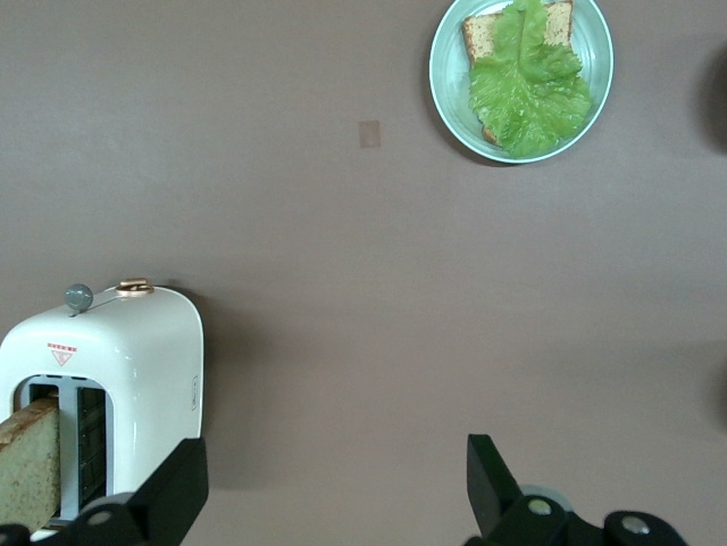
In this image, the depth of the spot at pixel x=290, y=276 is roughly 0.53 m.
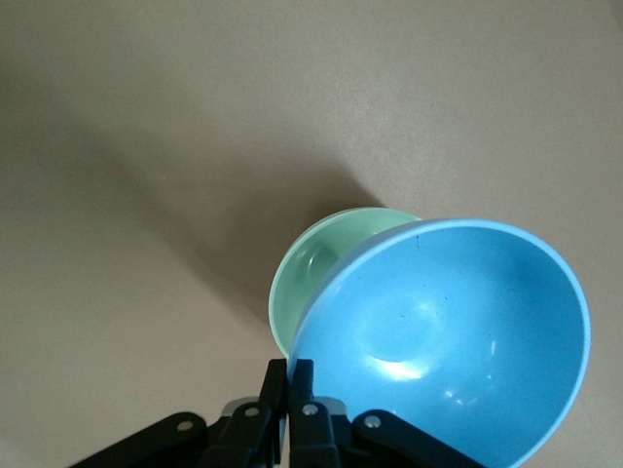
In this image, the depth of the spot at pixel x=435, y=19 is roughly 0.26 m.
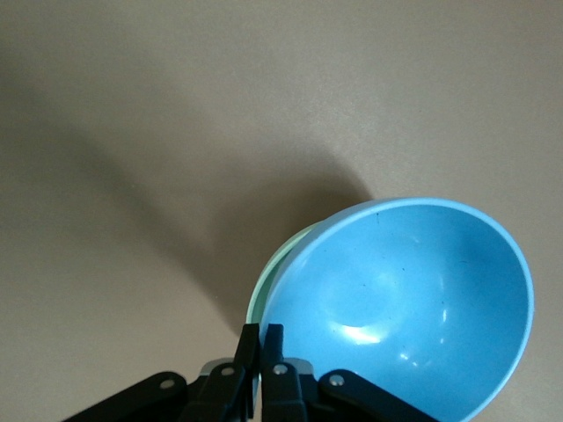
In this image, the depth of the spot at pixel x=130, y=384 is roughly 0.26 m.
